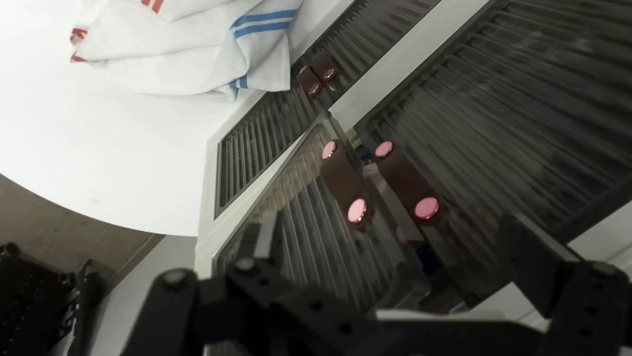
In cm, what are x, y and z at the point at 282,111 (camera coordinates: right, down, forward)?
(-4.3, -8.5, 50.1)

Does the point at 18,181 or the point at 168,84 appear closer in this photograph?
the point at 168,84

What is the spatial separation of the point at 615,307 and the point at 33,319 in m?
1.874

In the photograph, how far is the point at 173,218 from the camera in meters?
0.740

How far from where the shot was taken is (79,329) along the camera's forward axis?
1490 mm

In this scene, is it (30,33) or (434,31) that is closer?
(434,31)

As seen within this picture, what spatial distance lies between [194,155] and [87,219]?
3.708 feet

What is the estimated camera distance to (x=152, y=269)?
137.4cm

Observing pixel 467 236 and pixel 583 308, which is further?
pixel 467 236

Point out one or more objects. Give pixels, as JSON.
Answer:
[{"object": "reddish-brown strap handle", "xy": [341, 176]}]

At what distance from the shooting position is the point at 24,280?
60.94 inches

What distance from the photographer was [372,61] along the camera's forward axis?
1.322ft

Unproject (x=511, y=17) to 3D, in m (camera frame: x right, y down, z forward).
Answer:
(0.143, -0.117, 0.288)

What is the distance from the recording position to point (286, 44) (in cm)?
55.9

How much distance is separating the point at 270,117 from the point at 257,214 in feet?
0.588

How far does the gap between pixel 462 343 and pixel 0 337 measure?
5.949 ft

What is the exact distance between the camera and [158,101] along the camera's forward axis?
2.027ft

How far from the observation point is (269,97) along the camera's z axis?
0.573m
